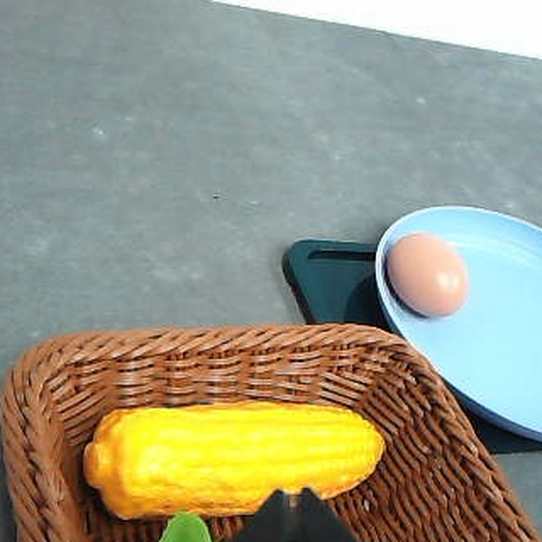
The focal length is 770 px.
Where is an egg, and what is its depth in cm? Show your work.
Location: (425, 268)
Endpoints: (395, 242), (460, 307)
Span in pixels = √((460 − 395)² + (307 − 242)²) = 92 px
Actual span ≈ 5.7 cm
Depth = focal length × actual span / span in pixels = 770 × 5.7 / 92 = 47.7 cm
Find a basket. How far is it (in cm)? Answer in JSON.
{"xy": [437, 514], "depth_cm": 34.3}
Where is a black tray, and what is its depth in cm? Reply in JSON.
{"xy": [332, 273], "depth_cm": 49.9}
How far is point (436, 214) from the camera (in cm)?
54.0
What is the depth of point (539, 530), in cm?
41.1
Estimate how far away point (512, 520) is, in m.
0.320
